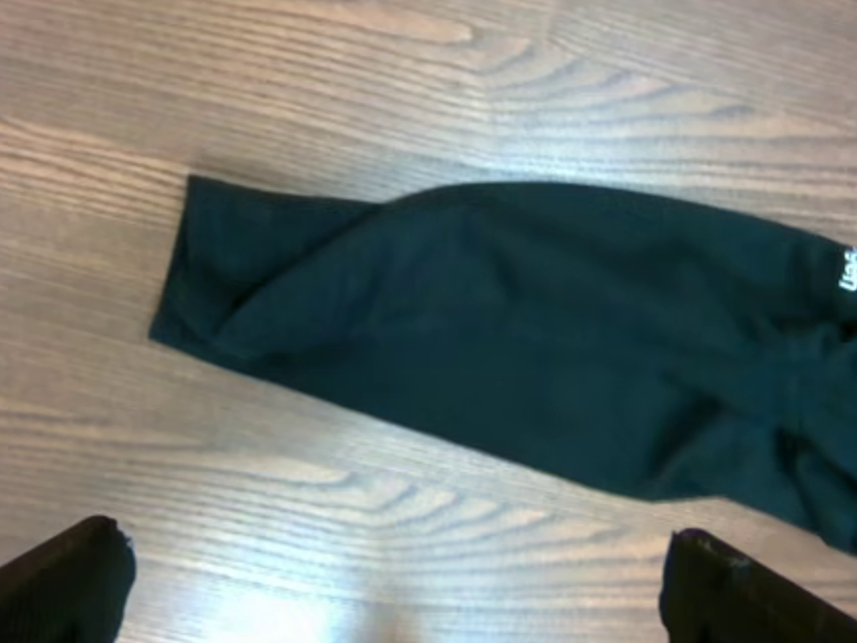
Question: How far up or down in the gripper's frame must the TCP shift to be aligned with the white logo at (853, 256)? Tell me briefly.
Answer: It's 6.9 cm down in the gripper's frame.

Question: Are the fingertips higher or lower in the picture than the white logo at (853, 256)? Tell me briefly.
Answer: The fingertips are lower in the picture.

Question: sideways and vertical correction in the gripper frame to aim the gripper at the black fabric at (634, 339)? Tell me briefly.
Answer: Shift 14.9 cm right and 12.1 cm down.

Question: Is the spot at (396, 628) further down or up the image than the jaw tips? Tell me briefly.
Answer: In the image, the spot at (396, 628) appears further down.

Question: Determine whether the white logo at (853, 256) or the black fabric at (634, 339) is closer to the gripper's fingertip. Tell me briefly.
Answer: It would be the black fabric.

